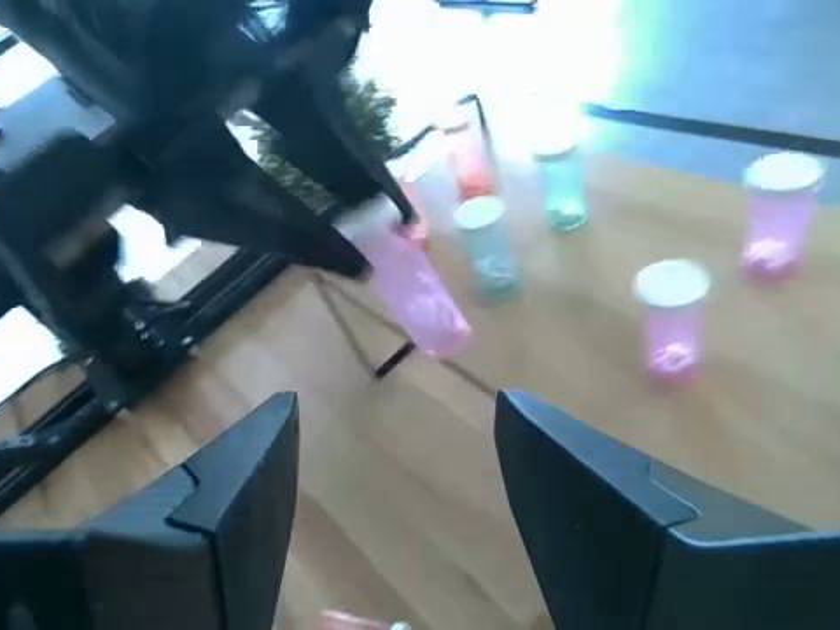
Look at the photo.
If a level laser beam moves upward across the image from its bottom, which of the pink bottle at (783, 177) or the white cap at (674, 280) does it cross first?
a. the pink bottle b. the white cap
b
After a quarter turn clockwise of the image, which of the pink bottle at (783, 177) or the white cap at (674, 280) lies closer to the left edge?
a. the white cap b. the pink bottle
a
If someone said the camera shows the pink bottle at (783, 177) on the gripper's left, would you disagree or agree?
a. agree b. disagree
b
